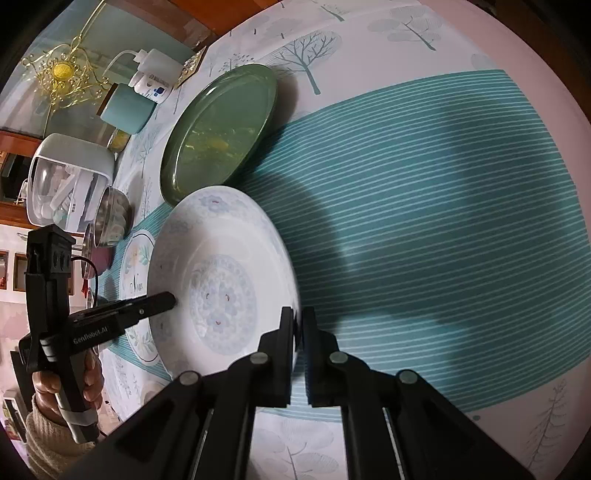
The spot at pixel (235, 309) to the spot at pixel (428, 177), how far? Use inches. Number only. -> 6.4
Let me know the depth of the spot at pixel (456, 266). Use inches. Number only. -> 4.0
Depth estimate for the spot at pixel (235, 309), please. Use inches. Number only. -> 6.6
